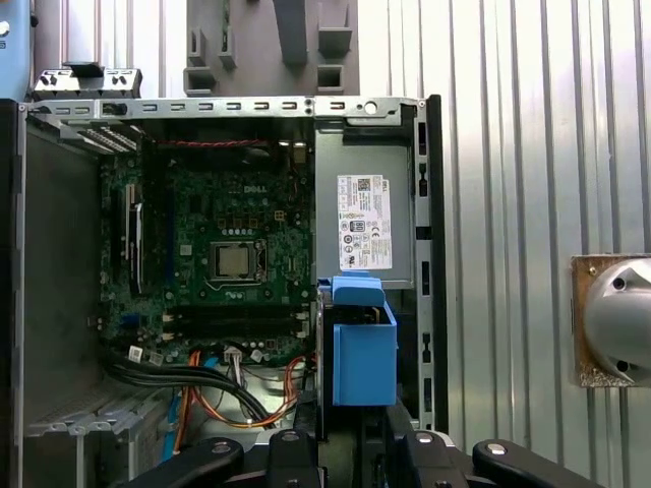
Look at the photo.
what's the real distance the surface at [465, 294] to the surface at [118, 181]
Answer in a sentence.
The vector from the surface at [465, 294] to the surface at [118, 181] has a length of 43.3 cm.
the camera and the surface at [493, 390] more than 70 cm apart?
no
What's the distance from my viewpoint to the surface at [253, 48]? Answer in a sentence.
The distance from the camera to the surface at [253, 48] is 48.5 cm.
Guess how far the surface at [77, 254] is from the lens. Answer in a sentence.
The z-distance from the camera to the surface at [77, 254] is 42.2 cm.
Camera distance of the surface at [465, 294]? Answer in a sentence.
The depth of the surface at [465, 294] is 48.7 cm.
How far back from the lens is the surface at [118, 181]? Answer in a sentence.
Along the camera's viewing axis, the surface at [118, 181] is 46.6 cm out.
